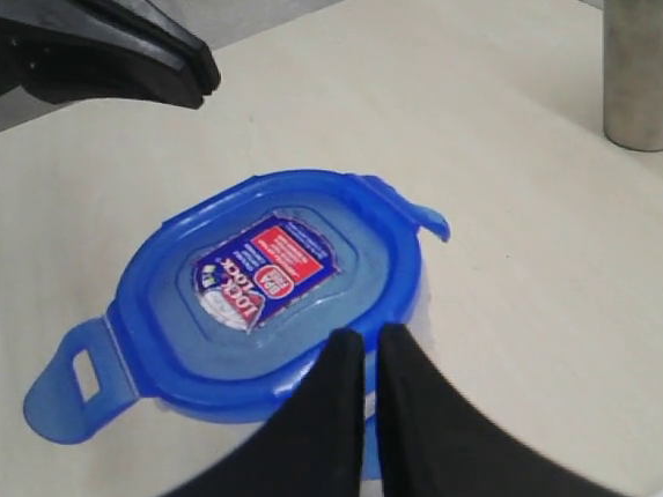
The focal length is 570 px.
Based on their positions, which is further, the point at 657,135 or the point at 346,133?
the point at 346,133

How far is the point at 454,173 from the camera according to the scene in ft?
1.48

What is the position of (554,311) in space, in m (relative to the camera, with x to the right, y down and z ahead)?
(0.134, 0.038, 0.341)

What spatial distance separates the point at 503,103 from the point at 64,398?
0.46m

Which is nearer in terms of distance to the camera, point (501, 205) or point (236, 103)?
point (501, 205)

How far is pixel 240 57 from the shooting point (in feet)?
2.29

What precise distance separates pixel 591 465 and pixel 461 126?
30.5 centimetres

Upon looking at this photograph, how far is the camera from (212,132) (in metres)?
0.58

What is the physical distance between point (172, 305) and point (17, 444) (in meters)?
0.28

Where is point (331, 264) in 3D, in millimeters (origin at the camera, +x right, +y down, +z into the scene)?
(0, 4, 149)

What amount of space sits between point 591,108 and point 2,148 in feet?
2.01

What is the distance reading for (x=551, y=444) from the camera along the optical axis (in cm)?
28.7

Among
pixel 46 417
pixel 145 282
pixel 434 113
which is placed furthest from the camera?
pixel 434 113

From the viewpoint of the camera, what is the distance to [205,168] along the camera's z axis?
0.54 meters

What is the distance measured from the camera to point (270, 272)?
0.15 m

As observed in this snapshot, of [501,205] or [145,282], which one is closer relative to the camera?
[145,282]

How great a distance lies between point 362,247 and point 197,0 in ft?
9.54

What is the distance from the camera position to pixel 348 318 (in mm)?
136

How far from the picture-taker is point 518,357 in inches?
12.79

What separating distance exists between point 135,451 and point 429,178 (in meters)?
0.28

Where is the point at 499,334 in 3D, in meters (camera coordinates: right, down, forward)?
(0.100, 0.051, 0.338)

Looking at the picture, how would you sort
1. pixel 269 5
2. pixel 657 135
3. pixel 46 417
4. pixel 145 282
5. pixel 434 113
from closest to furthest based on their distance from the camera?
pixel 46 417, pixel 145 282, pixel 657 135, pixel 434 113, pixel 269 5

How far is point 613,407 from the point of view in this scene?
0.29 meters
